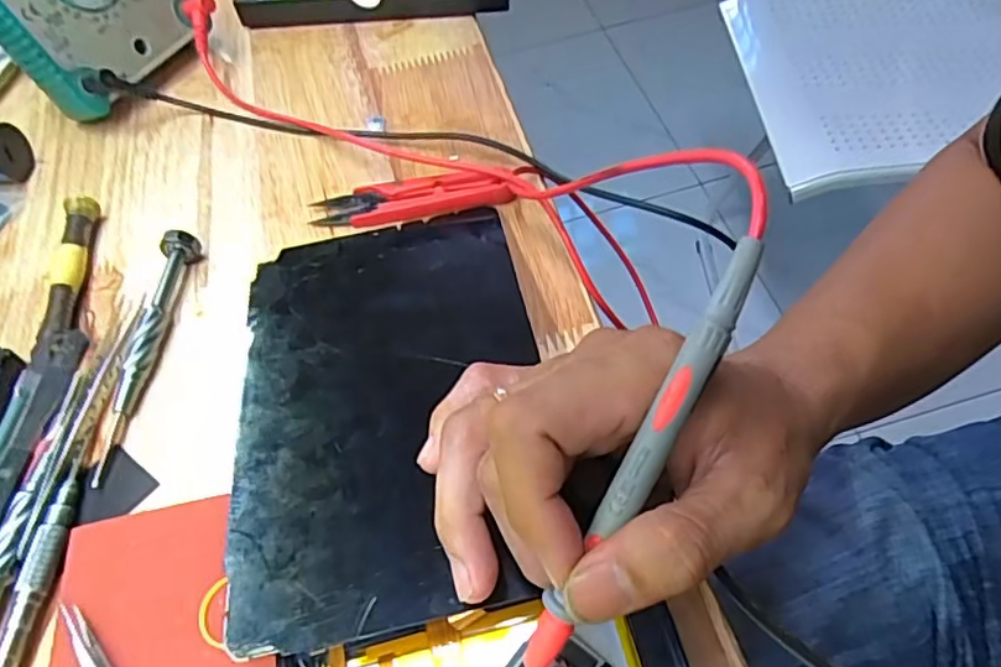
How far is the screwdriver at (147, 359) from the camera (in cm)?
30.4
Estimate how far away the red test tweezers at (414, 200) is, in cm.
34.4
